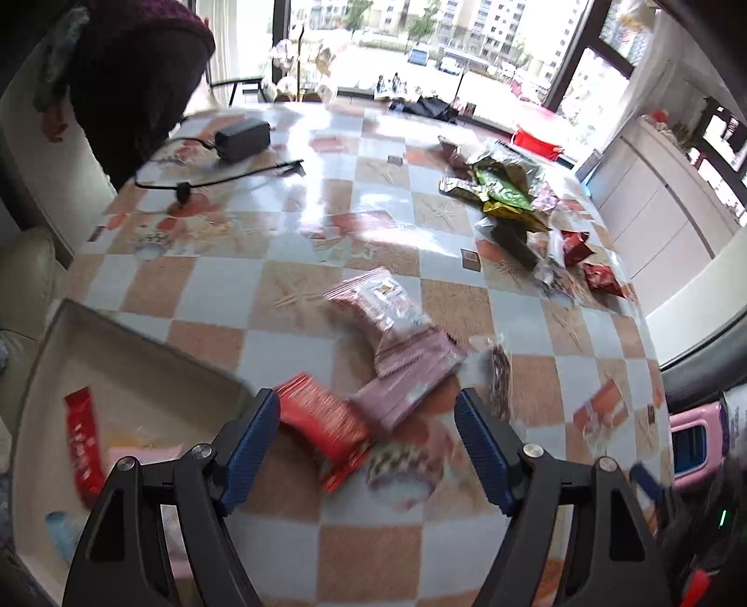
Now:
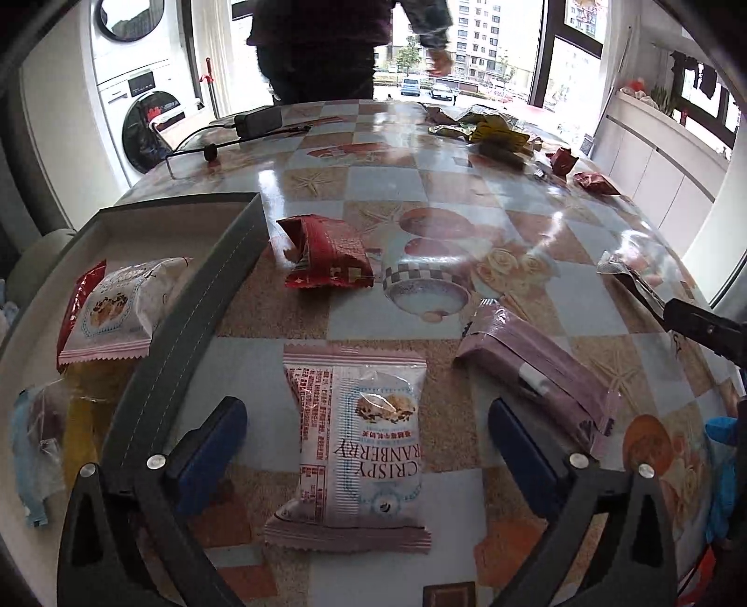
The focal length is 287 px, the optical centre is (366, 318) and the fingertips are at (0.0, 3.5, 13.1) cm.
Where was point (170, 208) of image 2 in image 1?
[143, 342]
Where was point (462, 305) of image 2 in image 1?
[429, 495]
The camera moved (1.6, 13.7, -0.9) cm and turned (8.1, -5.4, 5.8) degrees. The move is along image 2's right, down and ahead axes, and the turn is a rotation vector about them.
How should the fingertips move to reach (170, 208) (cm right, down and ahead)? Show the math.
Same point in image 1: (143, 342)
Lens distortion: too large to triangulate
Depth ≈ 16.5 cm
Right of the camera ≈ -14.6 cm
Down from the camera ≈ -8.2 cm
From the fingertips = (right, down, depth) - fingertips = (-14.6, -8.2, 16.5) - (0.0, 3.5, 13.1) = (-14.6, -11.7, 3.4) cm
Between the fingers? no
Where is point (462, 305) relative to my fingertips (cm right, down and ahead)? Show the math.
Same point in image 1: (429, 495)
Lens distortion: too large to triangulate
Depth ≈ 14.5 cm
Right of the camera ≈ 5.0 cm
Down from the camera ≈ -0.7 cm
From the fingertips = (right, down, depth) - fingertips = (5.0, -0.7, 14.5) - (0.0, 3.5, 13.1) = (5.0, -4.2, 1.4) cm
Between the fingers? no
